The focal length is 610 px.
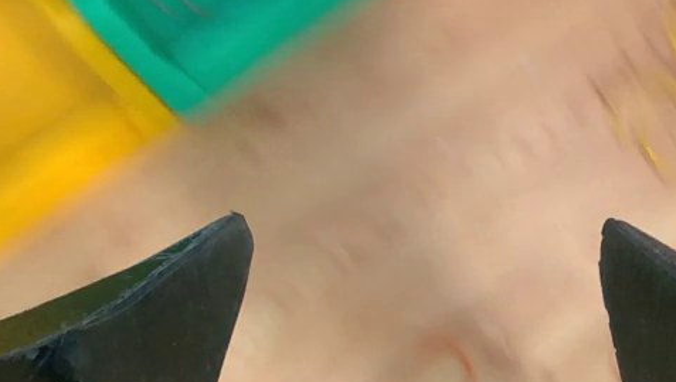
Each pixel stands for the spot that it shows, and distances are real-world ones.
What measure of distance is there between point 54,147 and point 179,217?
2.79 inches

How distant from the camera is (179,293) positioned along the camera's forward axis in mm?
112

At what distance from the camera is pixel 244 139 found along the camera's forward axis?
0.32m

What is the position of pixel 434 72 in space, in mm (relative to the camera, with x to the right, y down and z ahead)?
(52, -64, 324)

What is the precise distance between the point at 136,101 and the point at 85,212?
3.18 inches

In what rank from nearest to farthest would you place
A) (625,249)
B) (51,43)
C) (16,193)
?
(625,249)
(16,193)
(51,43)

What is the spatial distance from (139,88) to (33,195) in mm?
65

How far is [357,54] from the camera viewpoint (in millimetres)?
323

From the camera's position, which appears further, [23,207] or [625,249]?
[23,207]

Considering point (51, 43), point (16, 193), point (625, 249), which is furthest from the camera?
point (51, 43)

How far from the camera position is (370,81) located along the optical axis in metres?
0.32

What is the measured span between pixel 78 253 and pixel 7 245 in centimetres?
3.4

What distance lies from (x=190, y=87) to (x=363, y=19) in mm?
100

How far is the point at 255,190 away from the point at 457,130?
0.11m

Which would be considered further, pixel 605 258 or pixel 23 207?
pixel 23 207

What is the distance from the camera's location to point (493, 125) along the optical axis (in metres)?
0.33

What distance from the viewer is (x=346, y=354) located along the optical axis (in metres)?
0.33

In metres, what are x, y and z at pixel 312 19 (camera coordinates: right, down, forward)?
(-0.011, -0.082, 0.291)

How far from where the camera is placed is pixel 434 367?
0.33 meters

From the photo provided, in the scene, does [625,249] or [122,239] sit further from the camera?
[122,239]

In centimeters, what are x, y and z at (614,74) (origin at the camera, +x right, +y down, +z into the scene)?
(15.6, -6.6, 32.5)

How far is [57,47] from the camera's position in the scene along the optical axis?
31.6cm

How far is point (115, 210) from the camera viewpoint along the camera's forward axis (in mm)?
323
